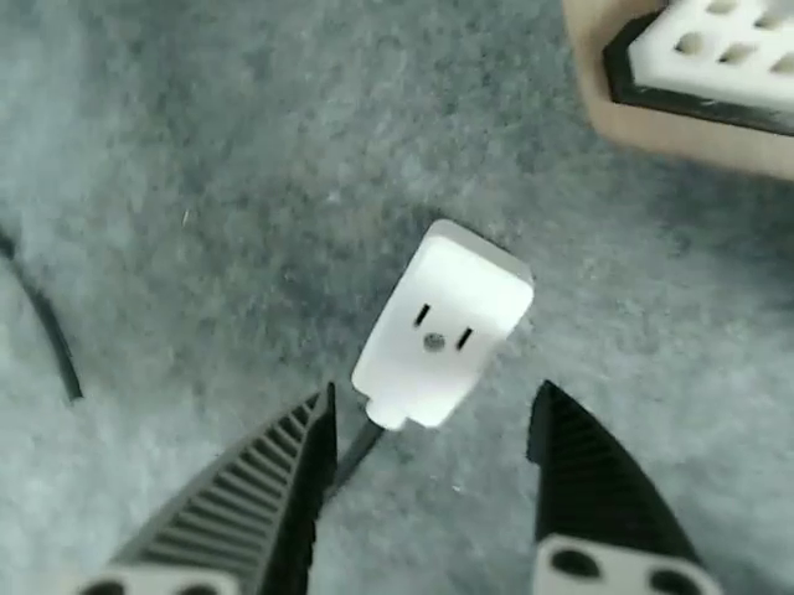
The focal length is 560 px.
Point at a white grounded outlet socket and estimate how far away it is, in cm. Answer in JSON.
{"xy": [462, 296], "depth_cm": 13.9}
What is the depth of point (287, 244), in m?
0.161
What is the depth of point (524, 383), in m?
0.162
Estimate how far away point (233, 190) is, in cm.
15.8
